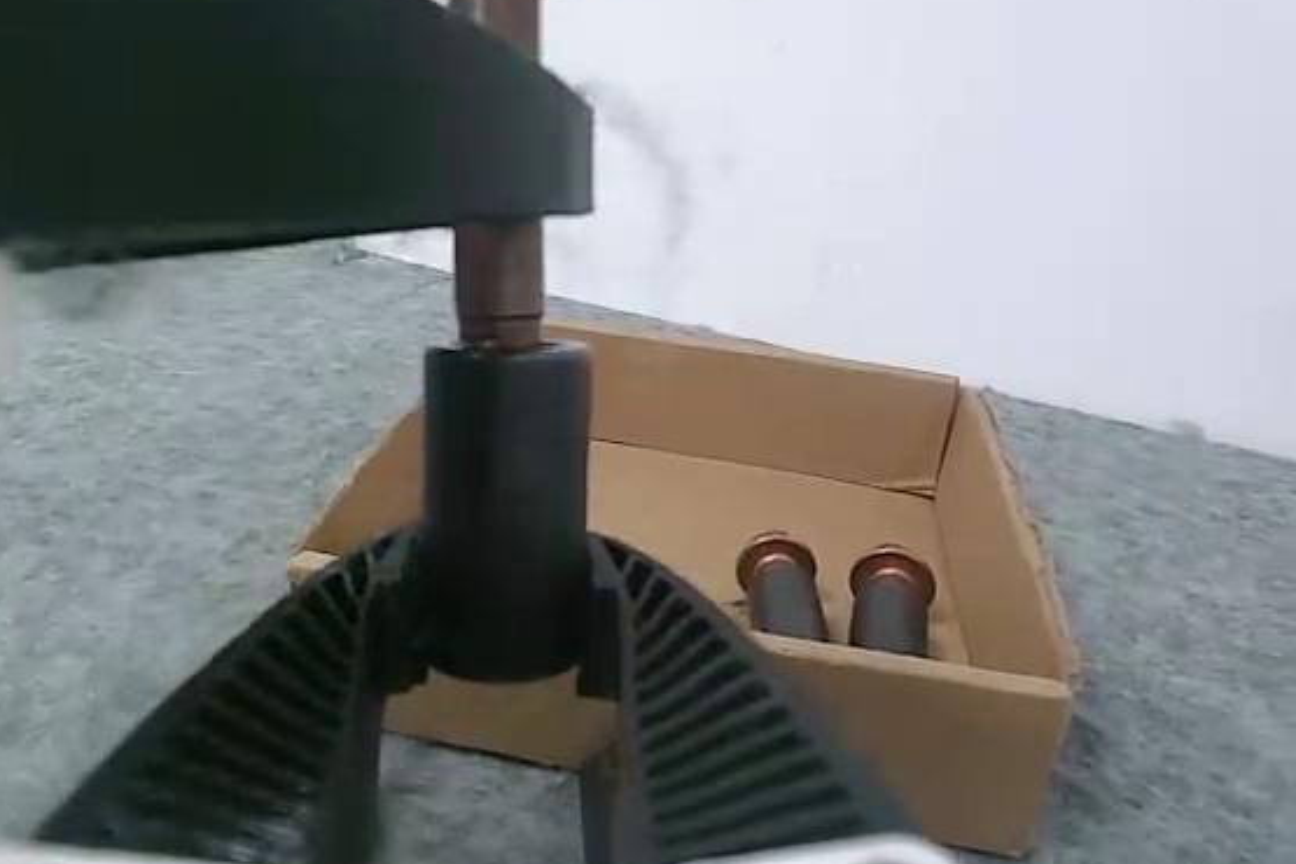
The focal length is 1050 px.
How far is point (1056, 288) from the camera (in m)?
0.427
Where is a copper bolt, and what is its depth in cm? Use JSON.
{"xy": [774, 566], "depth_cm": 27.7}
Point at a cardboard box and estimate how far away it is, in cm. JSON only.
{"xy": [727, 442], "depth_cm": 36.4}
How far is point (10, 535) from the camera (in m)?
0.297
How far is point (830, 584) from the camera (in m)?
0.301
